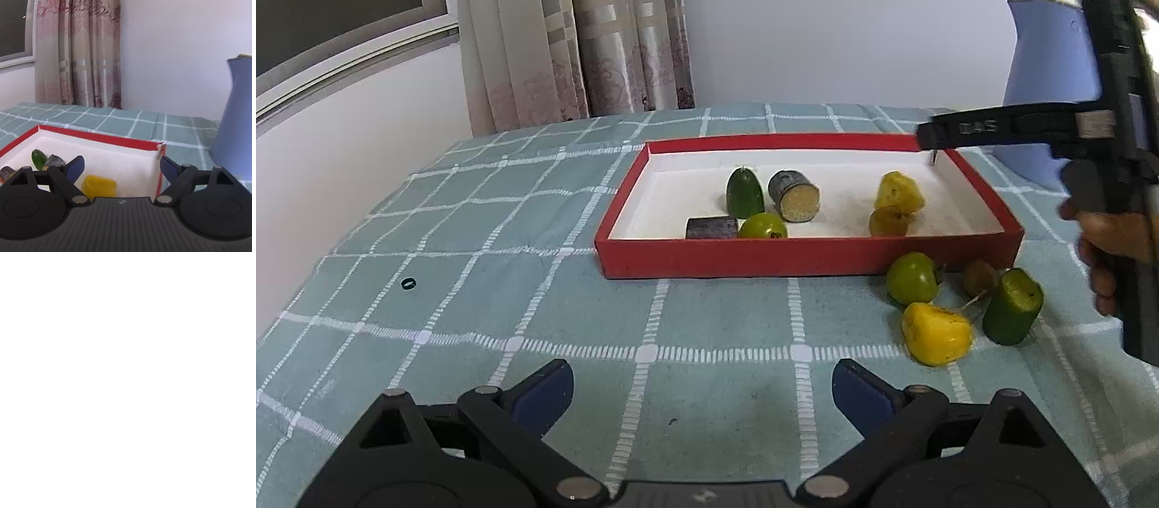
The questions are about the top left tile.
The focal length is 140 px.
<question>How far is it from the yellow fruit at pixel (x=99, y=186) over to point (x=153, y=11)? Answer in a sentence.</question>
<answer>It comes to 118.1 cm.</answer>
<question>depth from camera for the yellow fruit at pixel (x=99, y=186)
Tell me briefly.</question>
<answer>15.9 cm or so.</answer>
<question>What's the length of the vector from point (x=186, y=140) to point (x=172, y=76)? Tell me briefly.</question>
<answer>~79.1 cm</answer>
<question>distance point (x=233, y=62) and point (x=135, y=60)
Tell me briefly.</question>
<answer>98.9 cm</answer>
<question>I'm checking: point (x=186, y=140) further than 70 cm from the camera?</question>
<answer>No</answer>
<question>What depth does the camera see point (x=208, y=50) at? Tell me briefly.</question>
<answer>77.9 cm.</answer>
<question>How far off is point (x=179, y=53) from point (x=208, y=50)? Tell me briefly.</question>
<answer>roughly 21.8 cm</answer>
